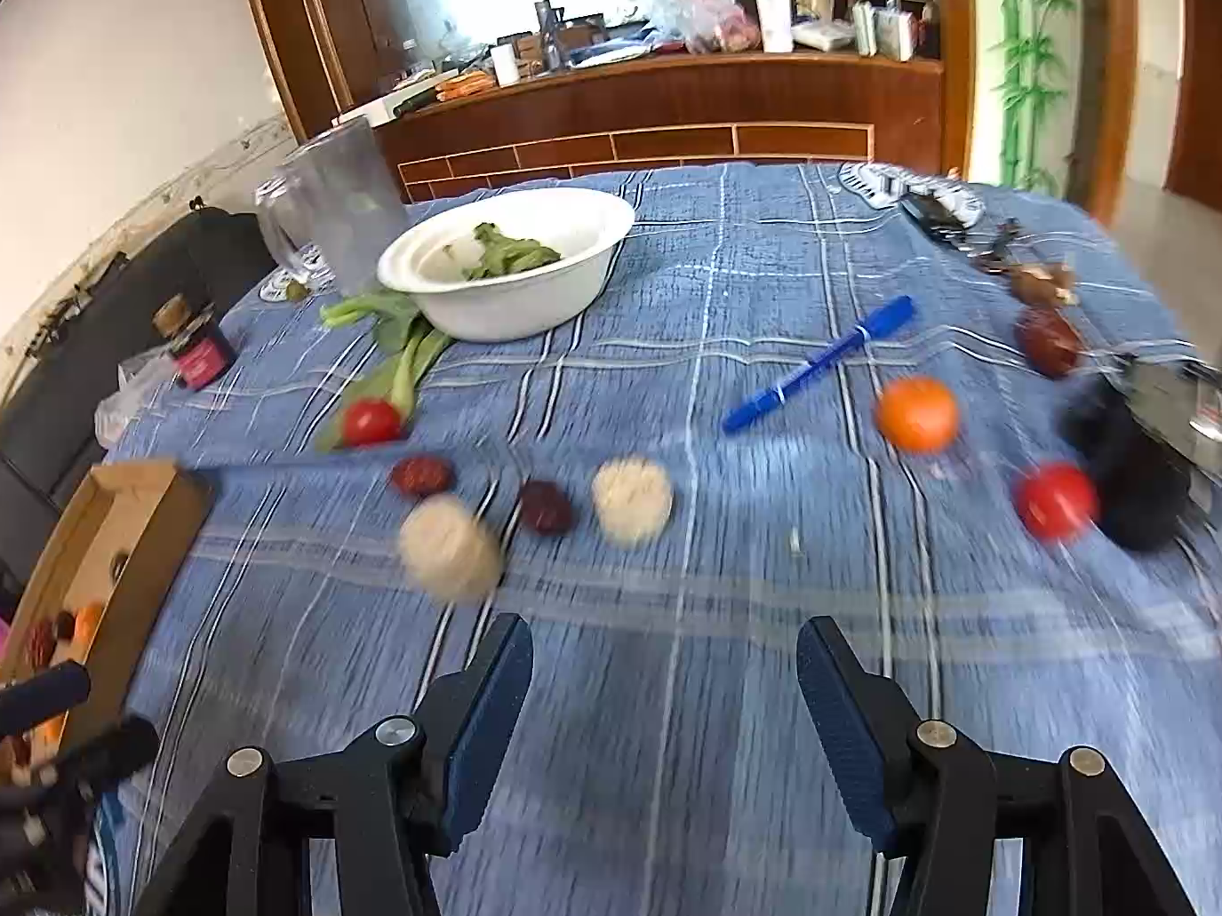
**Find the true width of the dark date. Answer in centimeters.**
2.2 cm

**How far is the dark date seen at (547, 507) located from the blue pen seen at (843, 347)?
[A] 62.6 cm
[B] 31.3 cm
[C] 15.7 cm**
[C]

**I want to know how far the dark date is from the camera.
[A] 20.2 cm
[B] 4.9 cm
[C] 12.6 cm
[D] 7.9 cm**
[A]

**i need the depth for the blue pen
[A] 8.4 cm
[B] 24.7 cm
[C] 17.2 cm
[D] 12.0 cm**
[B]

